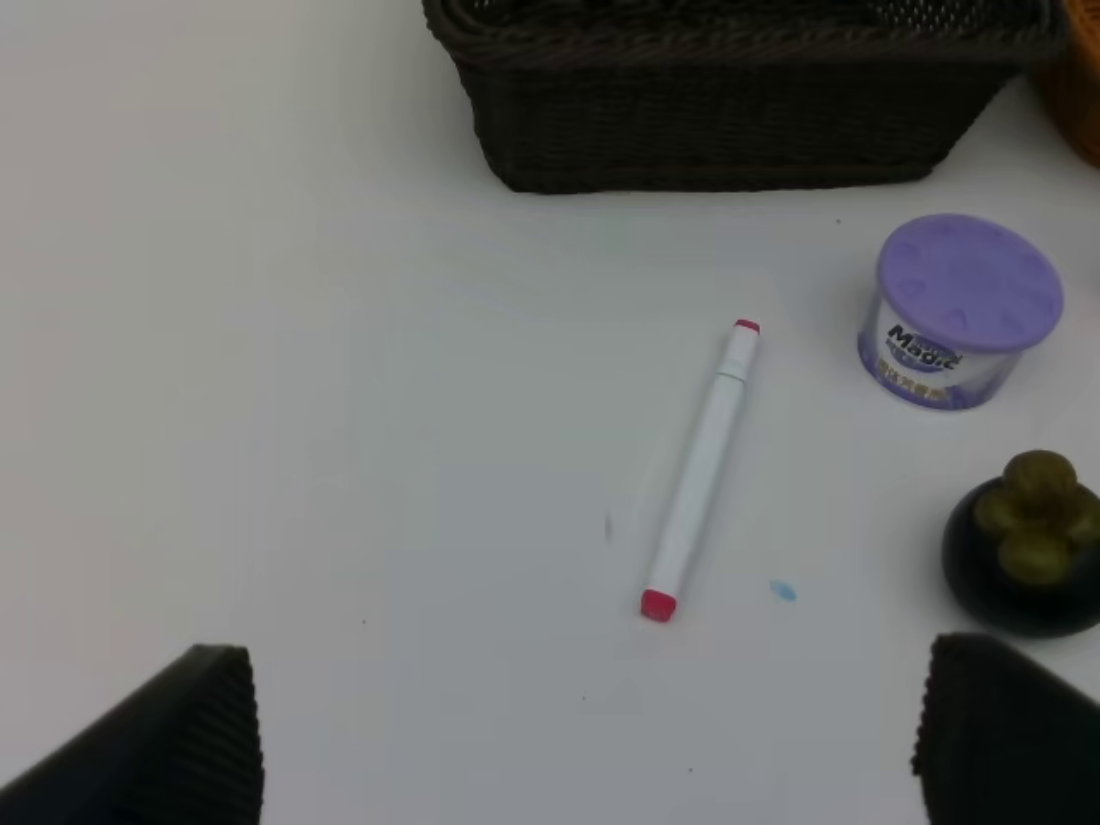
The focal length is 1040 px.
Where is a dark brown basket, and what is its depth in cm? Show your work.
Position in the image: (722, 105)
Edges: (470, 97), (994, 97)
Size in the image = 994 − 470 = 524 px
Physical size ≈ 30.2 cm
Distance from the camera = focal length × physical size / size in the image = 1040 × 30.2 / 524 = 59.9 cm
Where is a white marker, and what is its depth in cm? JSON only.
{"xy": [702, 468], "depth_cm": 54.7}
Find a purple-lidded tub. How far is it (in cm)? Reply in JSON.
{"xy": [963, 308], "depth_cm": 53.4}
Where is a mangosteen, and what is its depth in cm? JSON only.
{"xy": [1028, 543], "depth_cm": 47.3}
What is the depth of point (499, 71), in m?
0.554
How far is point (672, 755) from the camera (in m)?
0.471
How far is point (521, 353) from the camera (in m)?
0.607
